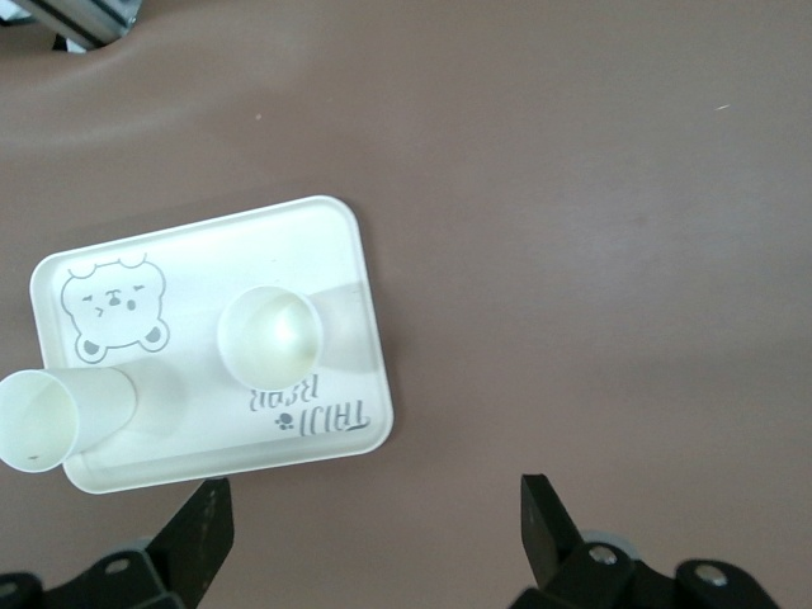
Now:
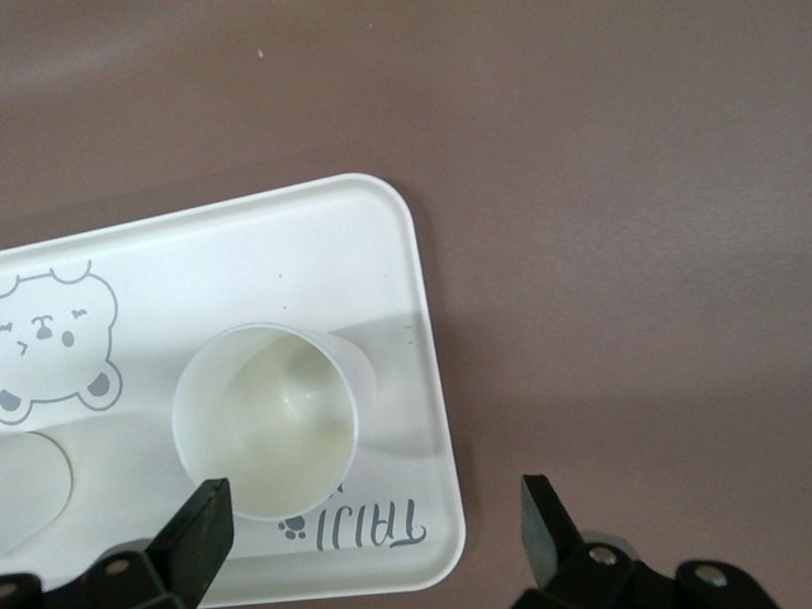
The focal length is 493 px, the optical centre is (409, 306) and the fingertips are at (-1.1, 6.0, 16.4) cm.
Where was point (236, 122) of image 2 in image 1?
[243, 161]
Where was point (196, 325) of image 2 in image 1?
[219, 293]
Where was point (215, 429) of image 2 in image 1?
[240, 349]
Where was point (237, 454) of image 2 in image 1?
[254, 369]
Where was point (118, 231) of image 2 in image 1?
[164, 233]
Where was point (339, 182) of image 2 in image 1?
[311, 201]
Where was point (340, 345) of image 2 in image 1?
[314, 302]
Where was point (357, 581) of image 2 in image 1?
[326, 451]
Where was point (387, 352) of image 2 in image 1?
[343, 306]
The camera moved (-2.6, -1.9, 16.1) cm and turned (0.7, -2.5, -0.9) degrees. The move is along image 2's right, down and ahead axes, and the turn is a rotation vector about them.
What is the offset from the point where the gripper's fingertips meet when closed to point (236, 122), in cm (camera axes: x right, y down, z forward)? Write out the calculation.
In image 1: (243, 161)
Lens distortion: small
With the camera's turn undone = (243, 161) rotated by (-0.7, 2.5, 0.9) degrees = (269, 167)
Parallax in y = 167 - 122 = 45 px
Pixels from centre = 167 - 306 = -139 px
Depth = (focal length * move down - pixels from centre * move ahead) / parallax = (493 * (-1.9) - (-139) * 16.1) / 45 = (-936.7 - (-2237.9)) / 45 = 1301.2 / 45 = 28.9 cm
Right of the camera = (x - centre x) * depth / focal length = (236 - 409) * 28.9 / 493 = -10.1 cm
Down from the camera = (y - centre y) * depth / focal length = (122 - 306) * 28.9 / 493 = -10.8 cm
From the fingertips = (right, down, depth) - fingertips = (-10.1, -10.8, 28.9) - (-1.1, 6.0, 16.4) = (-9.0, -16.8, 12.5) cm
Is that point where the fingertips would close? no
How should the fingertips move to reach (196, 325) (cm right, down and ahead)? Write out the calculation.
In image 1: (219, 293)
Lens distortion: small
With the camera's turn undone = (219, 293) rotated by (-0.7, 2.5, 0.9) degrees = (244, 296)
Parallax in x = 244 - 196 = 48 px
Pixels from centre = 244 - 409 = -165 px
Depth = (focal length * move right - pixels from centre * move ahead) / parallax = (493 * (-2.6) - (-165) * 16.1) / 48 = (-1281.8 - (-2656.5)) / 48 = 1374.7 / 48 = 28.6 cm
Right of the camera = (x - centre x) * depth / focal length = (196 - 409) * 28.6 / 493 = -12.4 cm
Down from the camera = (y - centre y) * depth / focal length = (325 - 306) * 28.6 / 493 = 1.1 cm
From the fingertips = (right, down, depth) - fingertips = (-12.4, 1.1, 28.6) - (-1.1, 6.0, 16.4) = (-11.3, -4.9, 12.2) cm
Is that point where the fingertips would close? no
